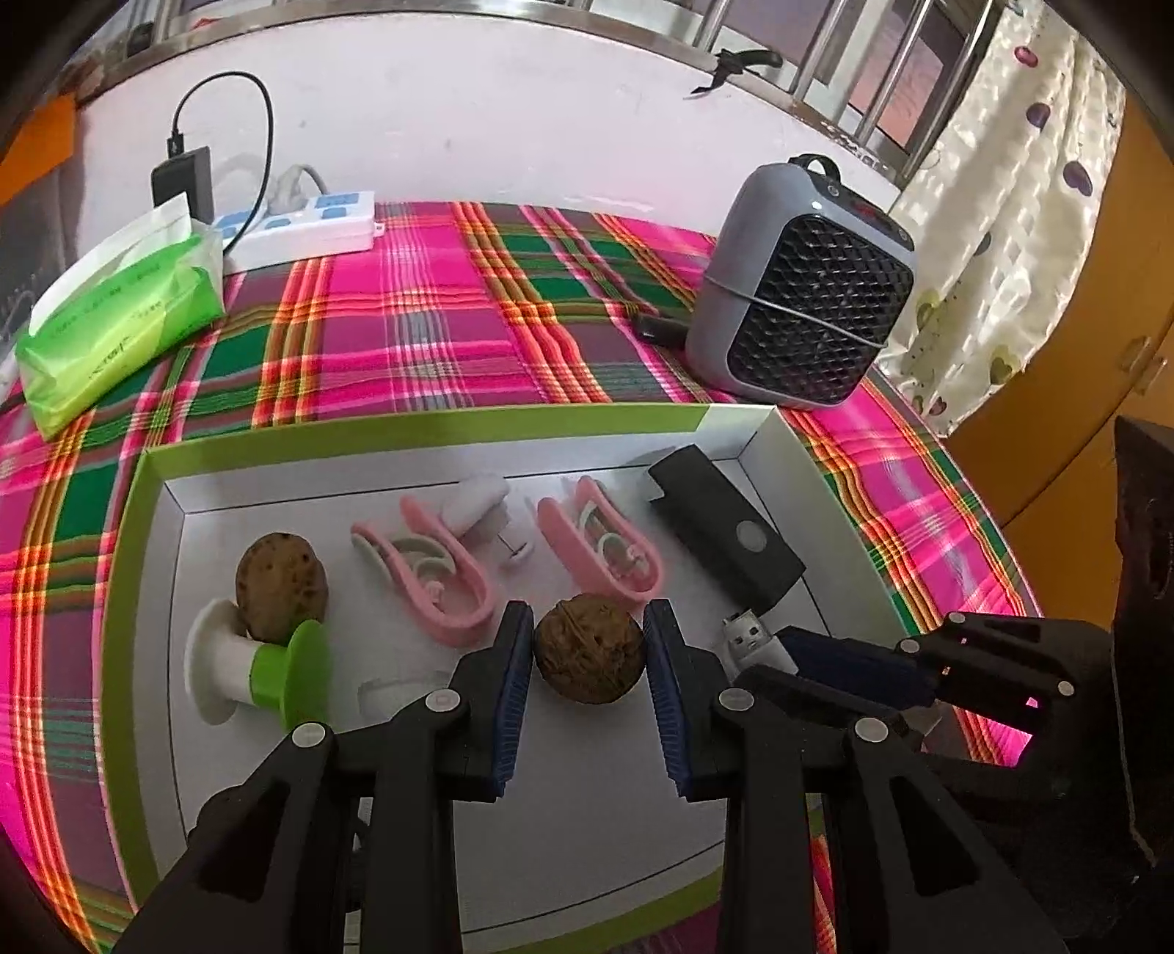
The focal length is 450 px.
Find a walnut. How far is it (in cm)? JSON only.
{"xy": [588, 647], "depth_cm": 10.6}
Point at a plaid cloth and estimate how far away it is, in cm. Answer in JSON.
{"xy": [470, 306], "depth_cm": 23.1}
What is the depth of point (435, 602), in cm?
11.3
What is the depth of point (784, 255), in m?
0.168
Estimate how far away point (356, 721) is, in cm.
10.1
